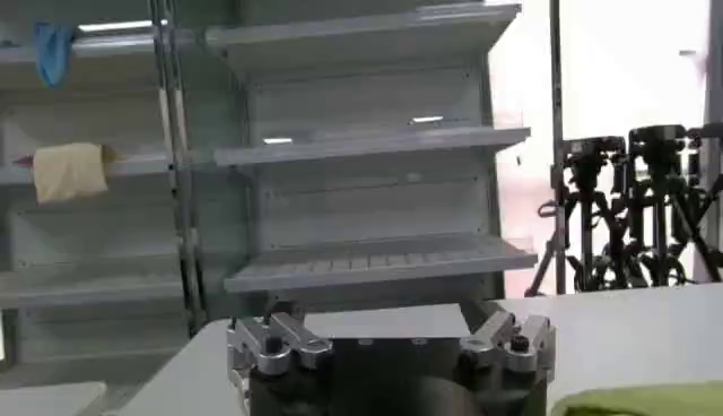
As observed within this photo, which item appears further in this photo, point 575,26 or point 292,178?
point 575,26

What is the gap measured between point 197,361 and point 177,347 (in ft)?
3.753

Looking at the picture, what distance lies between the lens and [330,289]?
142.2 cm

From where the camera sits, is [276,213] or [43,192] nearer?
[43,192]

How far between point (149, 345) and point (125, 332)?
0.342 feet

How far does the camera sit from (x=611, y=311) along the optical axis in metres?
0.515

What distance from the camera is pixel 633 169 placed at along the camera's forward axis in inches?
45.16

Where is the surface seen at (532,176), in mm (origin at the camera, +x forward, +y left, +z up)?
(1445, -661, 139)

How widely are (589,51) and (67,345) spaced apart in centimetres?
246.3

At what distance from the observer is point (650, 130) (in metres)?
1.203

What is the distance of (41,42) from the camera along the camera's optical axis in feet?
3.371

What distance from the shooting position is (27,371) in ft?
4.757

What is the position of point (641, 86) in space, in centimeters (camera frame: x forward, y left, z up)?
(162.2, -122.3, 55.4)

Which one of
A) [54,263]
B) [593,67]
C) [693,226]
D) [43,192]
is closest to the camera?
[43,192]

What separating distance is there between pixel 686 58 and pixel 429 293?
1529 mm

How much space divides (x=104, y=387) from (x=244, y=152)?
0.745 m

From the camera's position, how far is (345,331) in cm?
52.1

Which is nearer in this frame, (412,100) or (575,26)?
(412,100)

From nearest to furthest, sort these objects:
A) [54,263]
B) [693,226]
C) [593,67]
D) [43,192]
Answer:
[43,192] → [693,226] → [54,263] → [593,67]

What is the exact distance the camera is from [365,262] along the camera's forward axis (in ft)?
3.779

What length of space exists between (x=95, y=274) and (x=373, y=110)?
3.736 ft

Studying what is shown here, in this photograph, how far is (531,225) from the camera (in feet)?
4.737

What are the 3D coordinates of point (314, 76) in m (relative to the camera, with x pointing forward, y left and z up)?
(1.408, 0.182, 0.515)
